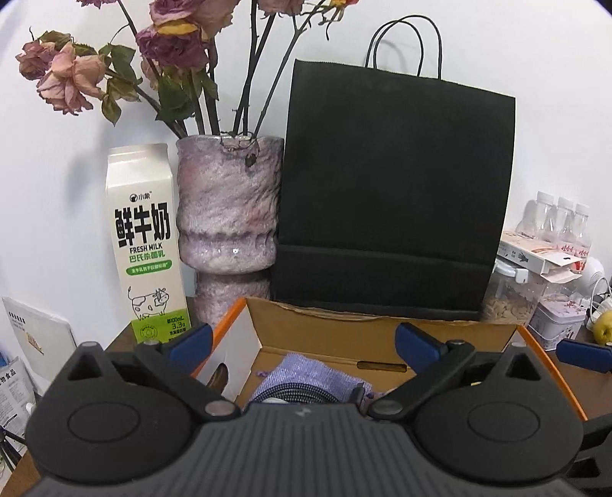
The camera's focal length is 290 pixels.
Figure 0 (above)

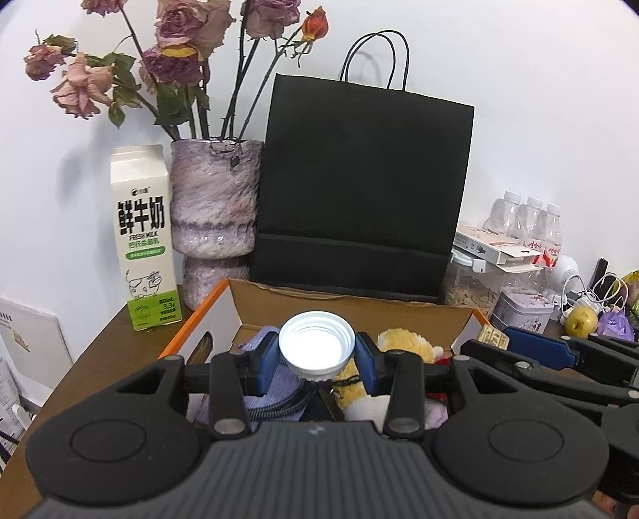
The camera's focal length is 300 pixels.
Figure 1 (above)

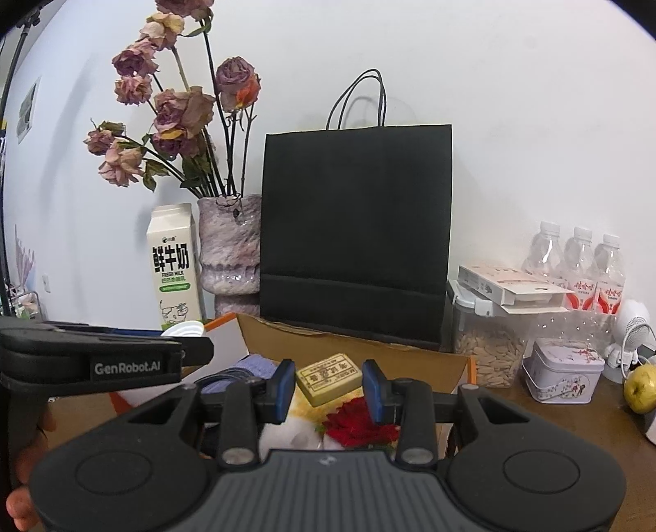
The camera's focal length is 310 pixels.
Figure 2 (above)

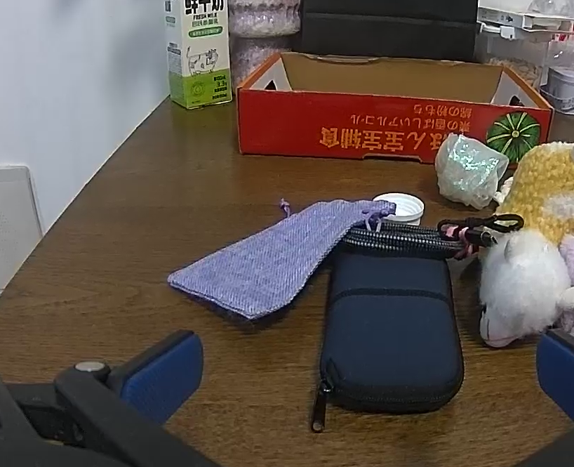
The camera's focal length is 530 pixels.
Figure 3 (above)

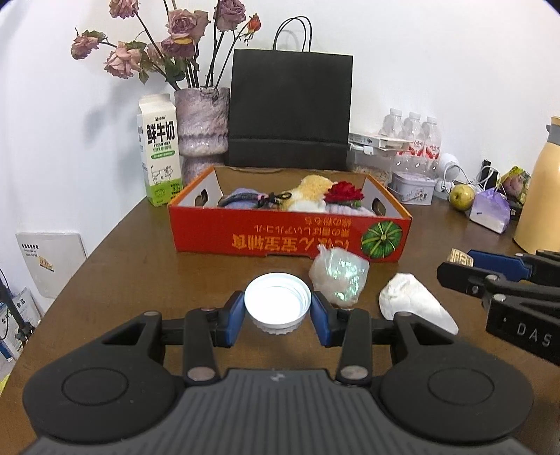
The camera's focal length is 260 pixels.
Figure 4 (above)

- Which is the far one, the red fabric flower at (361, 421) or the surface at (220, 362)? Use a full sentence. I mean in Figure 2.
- Of the red fabric flower at (361, 421) and the surface at (220, 362), the one farther from the camera is the surface at (220, 362).
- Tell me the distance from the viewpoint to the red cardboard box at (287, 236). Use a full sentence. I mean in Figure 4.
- The red cardboard box at (287, 236) sits 32.9 centimetres from the camera.
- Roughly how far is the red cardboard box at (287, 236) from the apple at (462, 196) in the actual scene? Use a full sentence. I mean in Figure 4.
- Taking depth into account, the red cardboard box at (287, 236) and the apple at (462, 196) are 49.6 centimetres apart.
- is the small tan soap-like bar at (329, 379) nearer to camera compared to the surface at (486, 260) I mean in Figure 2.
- Yes.
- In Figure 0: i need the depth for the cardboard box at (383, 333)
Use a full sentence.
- As far as I can tell, the cardboard box at (383, 333) is 28.3 centimetres from the camera.
